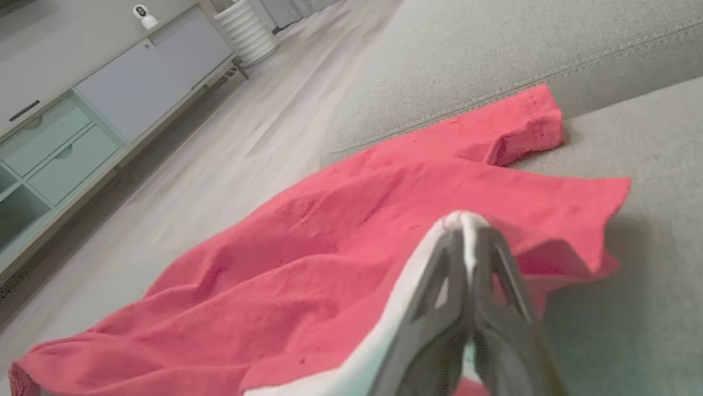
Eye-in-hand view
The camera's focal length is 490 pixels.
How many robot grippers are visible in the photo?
One
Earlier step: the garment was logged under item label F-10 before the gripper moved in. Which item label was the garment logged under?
The garment was logged under item label F-10.
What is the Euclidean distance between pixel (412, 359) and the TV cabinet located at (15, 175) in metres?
2.42 meters
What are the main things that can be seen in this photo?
Gripper, red and white fabric, sofa, cabinet, floor, white ribbed container, small white device
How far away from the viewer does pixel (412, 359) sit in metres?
0.07 meters
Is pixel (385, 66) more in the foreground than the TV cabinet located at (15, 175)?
yes
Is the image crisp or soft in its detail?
The image is rather soft, with blurry detail in places.
